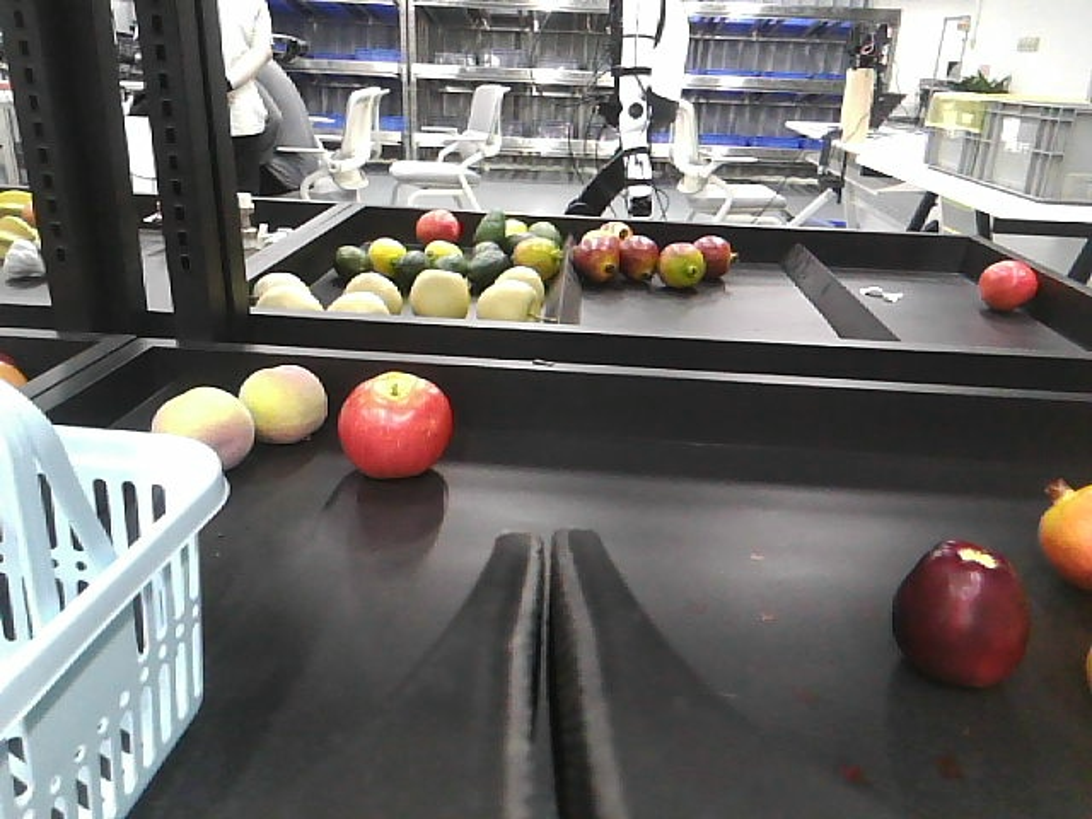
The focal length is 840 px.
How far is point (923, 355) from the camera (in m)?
0.927
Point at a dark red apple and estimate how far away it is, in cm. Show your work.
Location: (1007, 282)
Edges: (997, 263), (1019, 306)
Size in the image = sqrt((1019 - 997)^2 + (306 - 263)^2) = 48 px
Physical size ≈ 7.3 cm
Distance = focal length * physical size / size in the image = 840 * 7.3 / 48 = 127.8 cm
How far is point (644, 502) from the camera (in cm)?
73.4
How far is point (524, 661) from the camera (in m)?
0.083
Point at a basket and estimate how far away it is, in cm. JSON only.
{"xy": [62, 758], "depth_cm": 34.3}
